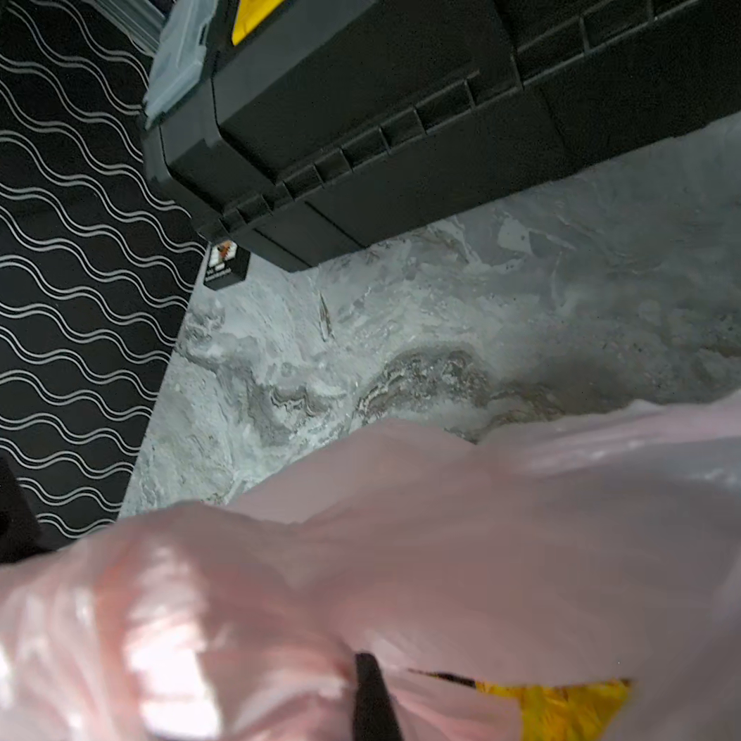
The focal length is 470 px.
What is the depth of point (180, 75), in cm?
34.4
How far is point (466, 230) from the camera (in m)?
0.37
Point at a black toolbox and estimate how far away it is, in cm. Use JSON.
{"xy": [394, 110], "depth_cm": 28.0}
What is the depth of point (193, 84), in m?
0.32
